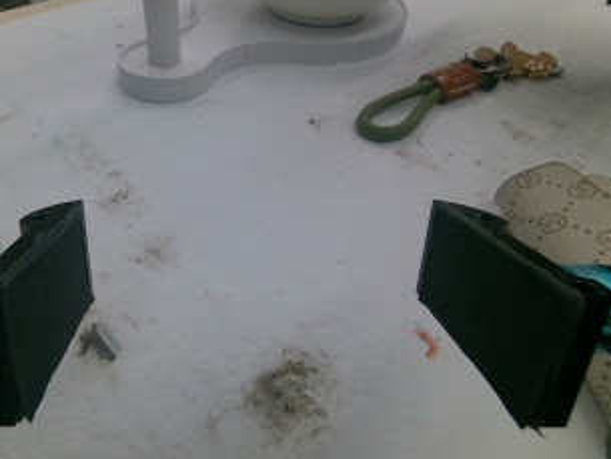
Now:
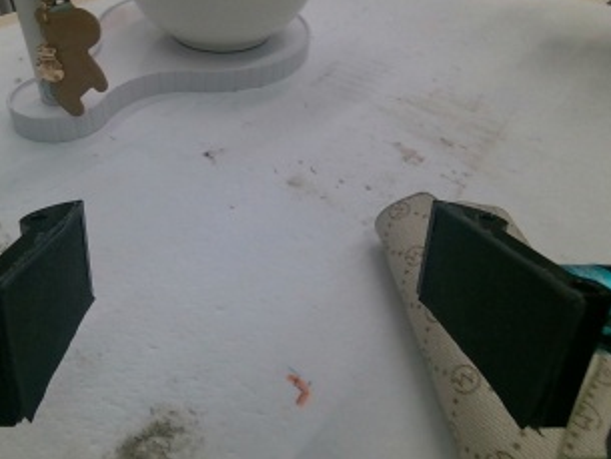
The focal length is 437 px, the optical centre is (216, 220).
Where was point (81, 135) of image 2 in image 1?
[186, 97]
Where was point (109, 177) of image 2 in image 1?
[217, 137]
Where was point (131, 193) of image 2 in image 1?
[241, 153]
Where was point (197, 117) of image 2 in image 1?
[297, 87]
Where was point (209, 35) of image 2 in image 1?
[312, 6]
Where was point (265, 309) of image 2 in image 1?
[385, 268]
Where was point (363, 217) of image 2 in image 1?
[477, 189]
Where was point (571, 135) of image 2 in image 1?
out of view
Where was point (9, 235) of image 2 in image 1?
[128, 183]
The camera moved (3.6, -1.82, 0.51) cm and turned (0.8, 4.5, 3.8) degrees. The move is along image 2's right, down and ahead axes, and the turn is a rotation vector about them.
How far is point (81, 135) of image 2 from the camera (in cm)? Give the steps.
Same point in image 1: (186, 97)
Lens distortion: small
With the camera's turn undone = (186, 97) rotated by (-0.8, -4.5, -3.8) degrees = (143, 106)
Disparity in x = 143 - 81 = 62 px
Pixels from centre = 143 - 216 = -73 px
Depth = (focal length × move right - pixels from centre × move ahead) / disparity = (437 × 3.6 - (-73) × 0.51) / 62 = (1573.2 - (-37.23)) / 62 = 1610.43 / 62 = 26.0 cm
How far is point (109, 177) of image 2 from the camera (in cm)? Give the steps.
Same point in image 1: (217, 137)
Lens distortion: small
With the camera's turn undone = (217, 137) rotated by (-0.8, -4.5, -3.8) degrees = (177, 144)
Disparity in x = 177 - 109 = 68 px
Pixels from centre = 177 - 216 = -39 px
Depth = (focal length × move right - pixels from centre × move ahead) / disparity = (437 × 3.6 - (-39) × 0.51) / 68 = (1573.2 - (-19.89)) / 68 = 1593.09 / 68 = 23.4 cm
